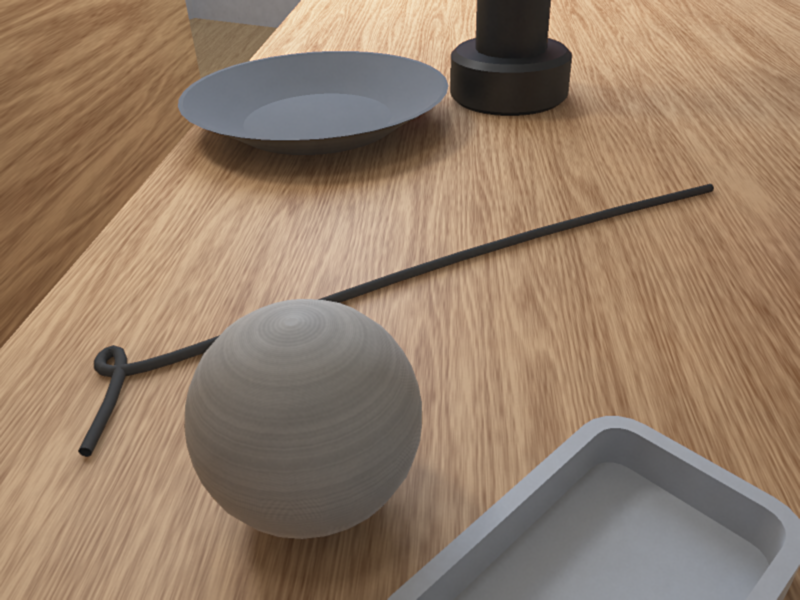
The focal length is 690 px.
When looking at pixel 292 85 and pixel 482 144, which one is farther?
pixel 292 85

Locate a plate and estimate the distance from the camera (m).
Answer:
(313, 100), 0.507 m

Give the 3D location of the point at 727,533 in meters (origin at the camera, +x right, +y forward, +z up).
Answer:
(0.093, 0.197, -0.066)

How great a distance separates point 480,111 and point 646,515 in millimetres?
341

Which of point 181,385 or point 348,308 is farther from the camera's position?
point 181,385

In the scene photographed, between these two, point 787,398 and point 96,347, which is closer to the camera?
point 787,398

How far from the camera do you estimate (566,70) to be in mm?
475

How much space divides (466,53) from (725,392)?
31.9 centimetres

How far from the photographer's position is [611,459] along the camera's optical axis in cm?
21.9

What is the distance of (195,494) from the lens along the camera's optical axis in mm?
219

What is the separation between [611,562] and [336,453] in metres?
0.085

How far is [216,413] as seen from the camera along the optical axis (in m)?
0.172

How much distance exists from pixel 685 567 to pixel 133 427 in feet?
0.598

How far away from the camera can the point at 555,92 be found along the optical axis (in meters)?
0.475

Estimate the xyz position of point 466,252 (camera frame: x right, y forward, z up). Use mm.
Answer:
(31, 325, 22)

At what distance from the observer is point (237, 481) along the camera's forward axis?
0.171 metres

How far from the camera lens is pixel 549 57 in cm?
46.9

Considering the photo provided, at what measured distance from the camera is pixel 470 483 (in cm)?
21.9
